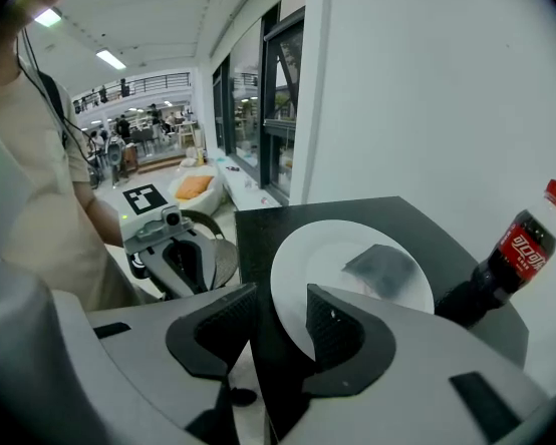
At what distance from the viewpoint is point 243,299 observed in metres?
0.094

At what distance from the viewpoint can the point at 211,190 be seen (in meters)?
1.680

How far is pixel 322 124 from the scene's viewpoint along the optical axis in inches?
17.29

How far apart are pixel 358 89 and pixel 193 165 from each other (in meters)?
2.360

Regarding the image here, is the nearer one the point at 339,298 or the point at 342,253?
the point at 339,298

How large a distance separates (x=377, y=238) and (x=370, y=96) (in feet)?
1.230

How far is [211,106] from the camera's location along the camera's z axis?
8.718 ft

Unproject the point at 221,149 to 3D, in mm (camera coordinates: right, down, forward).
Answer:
(-1257, -1590, 3010)

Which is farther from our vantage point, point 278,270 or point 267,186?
point 267,186

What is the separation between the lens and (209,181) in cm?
175.0

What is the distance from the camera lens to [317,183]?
562mm

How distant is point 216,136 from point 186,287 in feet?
12.479

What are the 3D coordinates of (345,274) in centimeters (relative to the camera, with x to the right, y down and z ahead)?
(6.5, 5.0, 13.6)

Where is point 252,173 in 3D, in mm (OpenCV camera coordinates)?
(-333, -629, 1886)

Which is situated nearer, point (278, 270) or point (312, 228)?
point (278, 270)

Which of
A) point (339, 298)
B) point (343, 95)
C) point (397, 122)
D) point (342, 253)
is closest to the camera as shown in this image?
point (339, 298)

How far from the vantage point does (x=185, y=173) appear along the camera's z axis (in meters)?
1.916

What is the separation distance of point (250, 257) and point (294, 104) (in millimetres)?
1204

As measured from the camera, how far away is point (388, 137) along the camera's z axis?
0.282 metres

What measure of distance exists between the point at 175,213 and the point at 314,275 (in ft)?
0.648

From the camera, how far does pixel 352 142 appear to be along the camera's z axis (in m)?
0.375

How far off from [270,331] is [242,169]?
2219 mm

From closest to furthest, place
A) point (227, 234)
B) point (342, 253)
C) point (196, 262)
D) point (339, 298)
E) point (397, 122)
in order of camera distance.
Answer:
point (339, 298) < point (342, 253) < point (196, 262) < point (397, 122) < point (227, 234)
